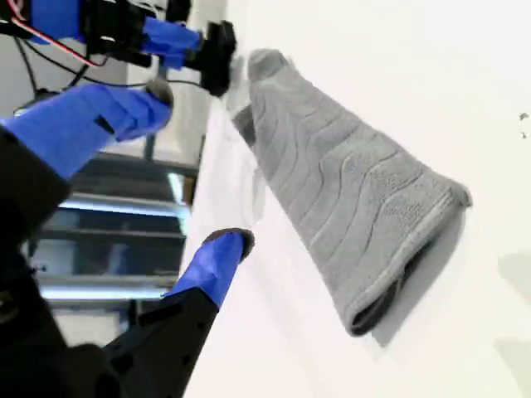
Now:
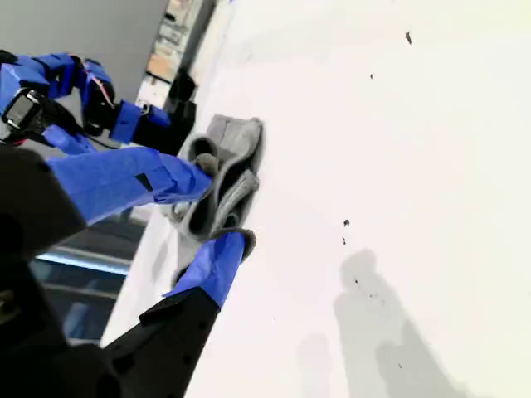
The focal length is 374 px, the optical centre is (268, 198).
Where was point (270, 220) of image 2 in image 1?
[411, 130]
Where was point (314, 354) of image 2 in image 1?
[515, 241]
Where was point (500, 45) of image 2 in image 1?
out of view
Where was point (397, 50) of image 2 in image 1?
out of view
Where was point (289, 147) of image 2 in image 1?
[415, 53]
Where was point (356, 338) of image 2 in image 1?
out of view
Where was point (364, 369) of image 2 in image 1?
out of view
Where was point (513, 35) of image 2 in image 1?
out of view
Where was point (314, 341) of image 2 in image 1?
[514, 230]
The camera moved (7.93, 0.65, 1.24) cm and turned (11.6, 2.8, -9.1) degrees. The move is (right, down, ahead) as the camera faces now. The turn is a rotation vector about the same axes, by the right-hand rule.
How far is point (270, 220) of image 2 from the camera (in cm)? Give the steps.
Same point in image 1: (411, 130)
Lens distortion: small
Without the rotation = (411, 130) rotated by (-11.6, -2.8, 9.1) degrees = (392, 228)
Shift in x = 392 - 270 = 122 px
Pixels from centre = 392 - 268 = 124 px
Depth = (focal length × move right - pixels from centre × move ahead) / shift = (374 × 7.93 - 124 × 1.24) / 122 = (2965.82 - 153.76) / 122 = 2812.06 / 122 = 23.0 cm
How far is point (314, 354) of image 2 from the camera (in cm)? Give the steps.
Same point in image 1: (515, 241)
Lens distortion: small
Without the rotation = (515, 241) rotated by (-11.6, -2.8, 9.1) degrees = (486, 357)
Shift in x = 486 - 314 = 172 px
Pixels from centre = 486 - 268 = 218 px
Depth = (focal length × move right - pixels from centre × move ahead) / shift = (374 × 7.93 - 218 × 1.24) / 172 = (2965.82 - 270.32) / 172 = 2695.5 / 172 = 15.7 cm
